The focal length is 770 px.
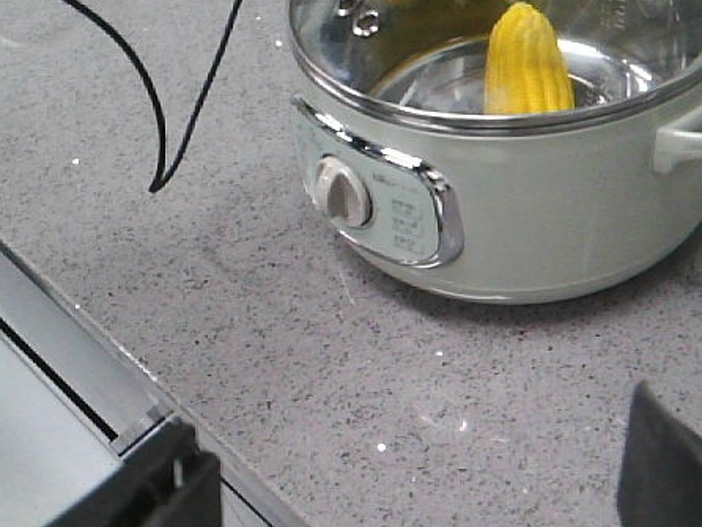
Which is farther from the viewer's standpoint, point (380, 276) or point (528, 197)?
point (380, 276)

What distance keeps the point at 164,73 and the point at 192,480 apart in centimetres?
59.8

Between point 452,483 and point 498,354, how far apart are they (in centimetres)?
7.9

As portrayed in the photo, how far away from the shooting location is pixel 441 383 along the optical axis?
0.41 metres

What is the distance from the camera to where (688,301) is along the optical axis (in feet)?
1.37

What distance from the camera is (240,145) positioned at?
1.886 feet

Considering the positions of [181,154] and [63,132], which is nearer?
[181,154]

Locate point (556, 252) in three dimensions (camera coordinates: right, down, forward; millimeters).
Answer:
(100, -5, 374)

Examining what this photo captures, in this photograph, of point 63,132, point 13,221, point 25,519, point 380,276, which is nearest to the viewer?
point 380,276

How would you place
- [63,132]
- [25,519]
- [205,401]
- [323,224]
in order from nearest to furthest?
[205,401] < [323,224] < [63,132] < [25,519]

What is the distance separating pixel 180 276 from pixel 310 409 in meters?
0.14

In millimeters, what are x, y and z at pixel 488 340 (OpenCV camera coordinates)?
(76, 42, 421)

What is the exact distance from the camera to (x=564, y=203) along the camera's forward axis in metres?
0.35

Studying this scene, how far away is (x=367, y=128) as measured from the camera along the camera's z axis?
0.36m

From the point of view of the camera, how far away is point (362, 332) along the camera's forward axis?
43.9 centimetres

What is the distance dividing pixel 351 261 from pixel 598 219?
165 millimetres

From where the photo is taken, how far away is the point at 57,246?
52.8cm

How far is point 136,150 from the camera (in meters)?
0.59

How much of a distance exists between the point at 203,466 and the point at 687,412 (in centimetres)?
32.5

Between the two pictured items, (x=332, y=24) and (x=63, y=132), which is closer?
(x=332, y=24)

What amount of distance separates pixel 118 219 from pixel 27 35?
29.6 cm

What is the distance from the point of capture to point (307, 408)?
0.41 m

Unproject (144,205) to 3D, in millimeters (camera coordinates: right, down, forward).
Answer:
(-142, -40, 544)
